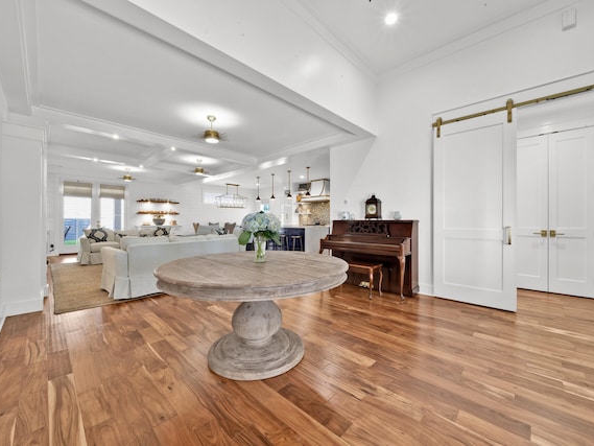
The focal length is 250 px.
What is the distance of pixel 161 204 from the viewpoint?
33.2ft

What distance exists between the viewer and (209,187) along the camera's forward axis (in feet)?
36.6

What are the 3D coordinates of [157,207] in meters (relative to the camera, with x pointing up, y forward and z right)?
(0.60, 9.97, -5.33)

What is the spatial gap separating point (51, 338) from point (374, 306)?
3.18 meters

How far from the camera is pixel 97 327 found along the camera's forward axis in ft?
8.50

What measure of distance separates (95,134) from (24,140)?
1.48 m

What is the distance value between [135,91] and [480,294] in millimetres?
4994

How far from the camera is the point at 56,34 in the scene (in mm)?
2344

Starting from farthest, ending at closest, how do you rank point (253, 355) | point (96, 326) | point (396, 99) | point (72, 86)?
point (396, 99) → point (72, 86) → point (96, 326) → point (253, 355)

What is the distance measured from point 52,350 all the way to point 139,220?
27.9 feet

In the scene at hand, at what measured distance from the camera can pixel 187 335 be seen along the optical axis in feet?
7.71

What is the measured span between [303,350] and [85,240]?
260 inches

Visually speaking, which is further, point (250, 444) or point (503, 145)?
point (503, 145)

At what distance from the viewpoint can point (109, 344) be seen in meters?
2.23

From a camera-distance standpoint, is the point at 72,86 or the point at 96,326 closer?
the point at 96,326

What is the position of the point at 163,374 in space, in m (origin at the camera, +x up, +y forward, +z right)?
(-1.03, 1.77, -0.90)

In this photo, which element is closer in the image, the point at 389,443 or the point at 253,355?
the point at 389,443

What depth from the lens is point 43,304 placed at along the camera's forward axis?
3274 mm

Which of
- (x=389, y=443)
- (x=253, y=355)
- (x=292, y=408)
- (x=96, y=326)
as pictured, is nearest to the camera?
(x=389, y=443)

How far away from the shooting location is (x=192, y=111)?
12.7 feet

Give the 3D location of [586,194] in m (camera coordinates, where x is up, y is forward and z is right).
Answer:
(0.37, 3.10, 3.84)

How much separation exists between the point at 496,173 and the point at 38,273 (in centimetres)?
552

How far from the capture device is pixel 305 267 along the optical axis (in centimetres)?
179
